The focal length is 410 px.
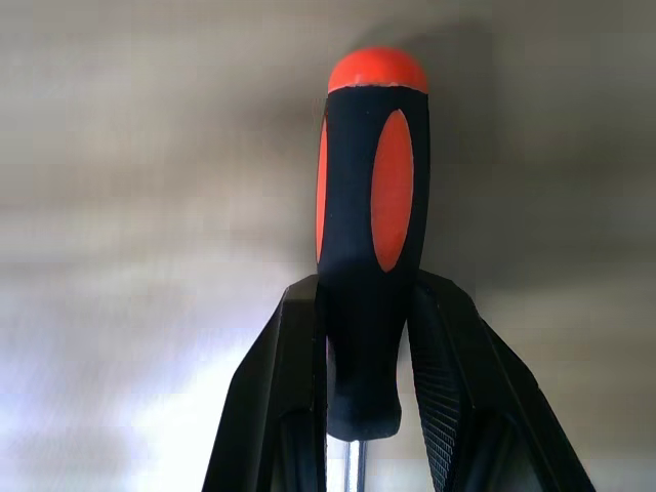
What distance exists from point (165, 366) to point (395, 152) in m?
0.088

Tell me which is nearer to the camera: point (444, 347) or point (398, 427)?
point (444, 347)

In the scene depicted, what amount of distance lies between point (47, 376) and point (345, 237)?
0.332 feet

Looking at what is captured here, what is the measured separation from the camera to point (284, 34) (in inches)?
3.89

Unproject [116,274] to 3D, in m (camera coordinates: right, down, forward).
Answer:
(-0.059, 0.007, 0.112)

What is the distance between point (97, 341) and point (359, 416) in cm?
7.7

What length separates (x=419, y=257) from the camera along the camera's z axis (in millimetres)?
88

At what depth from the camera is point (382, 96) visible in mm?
79

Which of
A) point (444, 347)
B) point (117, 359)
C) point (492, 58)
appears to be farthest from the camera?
point (117, 359)

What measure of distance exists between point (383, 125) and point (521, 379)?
0.052m

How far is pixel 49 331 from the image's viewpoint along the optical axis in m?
0.115

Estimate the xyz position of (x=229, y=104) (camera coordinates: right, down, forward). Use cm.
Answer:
(-2.5, -3.7, 10.3)

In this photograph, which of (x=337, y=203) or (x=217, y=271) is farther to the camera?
(x=217, y=271)

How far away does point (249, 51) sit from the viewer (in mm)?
100

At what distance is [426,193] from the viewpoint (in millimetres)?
85

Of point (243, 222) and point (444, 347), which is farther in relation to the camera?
point (243, 222)

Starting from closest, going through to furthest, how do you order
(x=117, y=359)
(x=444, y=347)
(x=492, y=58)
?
(x=444, y=347), (x=492, y=58), (x=117, y=359)

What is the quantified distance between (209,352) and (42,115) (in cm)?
7.8

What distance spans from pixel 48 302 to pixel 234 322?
5.4 centimetres

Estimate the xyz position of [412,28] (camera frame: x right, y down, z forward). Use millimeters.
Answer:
(21, -53, 96)

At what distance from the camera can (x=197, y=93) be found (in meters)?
0.103

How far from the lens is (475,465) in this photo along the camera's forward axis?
63mm

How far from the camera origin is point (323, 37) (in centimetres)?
9.8
